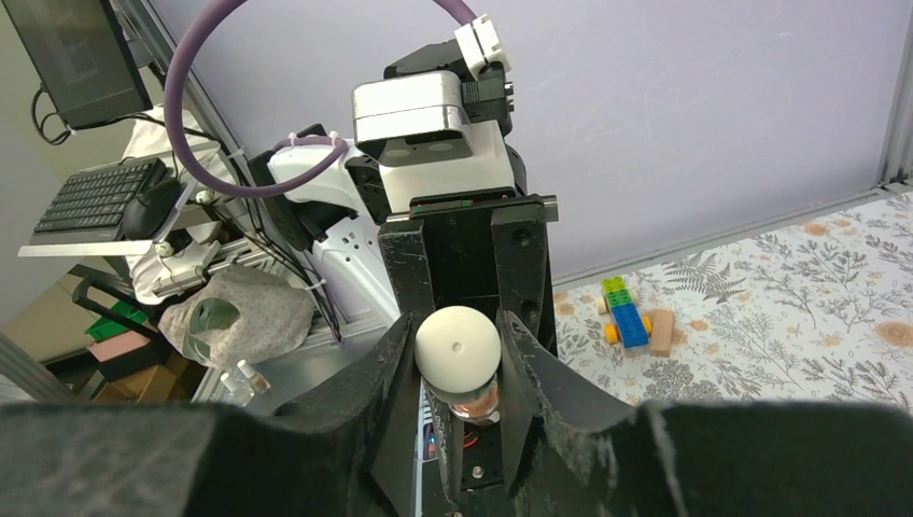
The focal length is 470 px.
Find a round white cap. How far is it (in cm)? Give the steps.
Position in the image: (458, 339)
Endpoints: (458, 306), (458, 392)
Size in the image = 392 - 306 = 86 px
Actual size ≈ 2.2 cm
Distance = focal length * actual size / size in the image = 470 * 2.2 / 86 = 12.0 cm
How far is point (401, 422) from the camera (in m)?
0.091
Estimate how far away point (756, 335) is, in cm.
60.2
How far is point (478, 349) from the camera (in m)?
0.121
